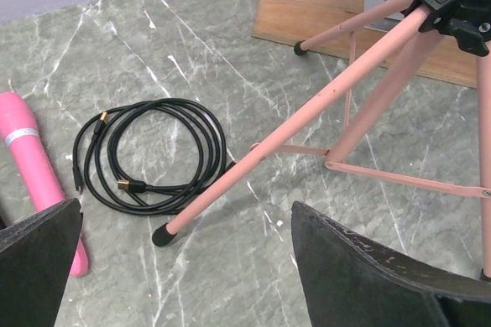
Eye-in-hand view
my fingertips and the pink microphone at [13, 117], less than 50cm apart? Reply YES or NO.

YES

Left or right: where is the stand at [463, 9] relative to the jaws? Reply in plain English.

Confirmed: right.

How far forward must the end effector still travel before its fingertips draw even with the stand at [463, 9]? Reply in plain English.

That'd be 13.3cm.

